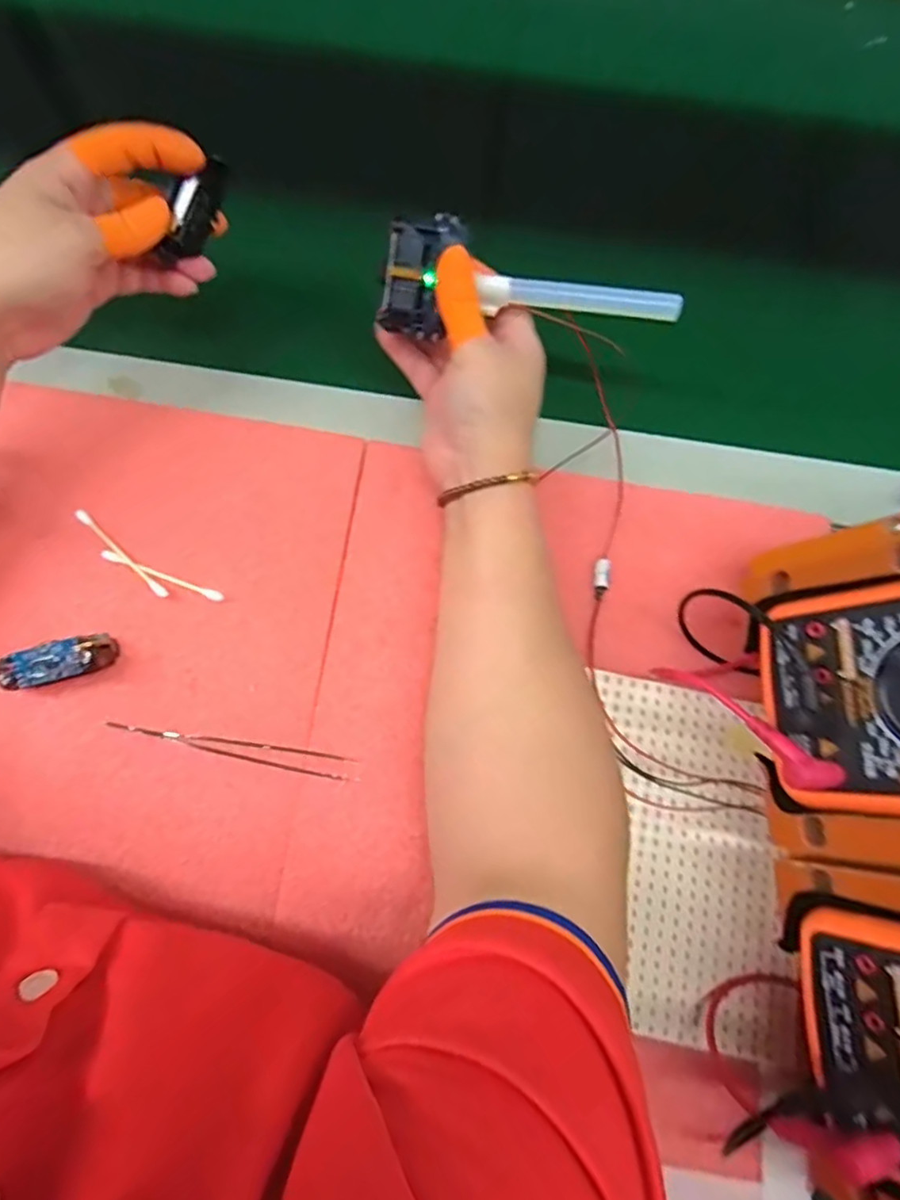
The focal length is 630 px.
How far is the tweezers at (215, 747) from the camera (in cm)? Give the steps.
Edges: (104, 723), (348, 772)
Actual size across the view ~ 12.9 cm
Apparent size = sqrt((348 - 104)**2 + (772 - 723)**2) = 249 px
Depth = focal length * actual size / apparent size = 630 * 12.9 / 249 = 32.6 cm
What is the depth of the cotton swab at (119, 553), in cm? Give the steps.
Edges: (73, 512), (163, 598)
Actual size across the view ~ 6.8 cm
Apparent size = sqrt((163 - 73)**2 + (598 - 512)**2) = 124 px
Depth = focal length * actual size / apparent size = 630 * 6.8 / 124 = 34.5 cm
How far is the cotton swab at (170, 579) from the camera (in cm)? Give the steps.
Edges: (100, 555), (223, 600)
Actual size across the view ~ 7.2 cm
Apparent size = sqrt((223 - 100)**2 + (600 - 555)**2) = 131 px
Depth = focal length * actual size / apparent size = 630 * 7.2 / 131 = 34.6 cm
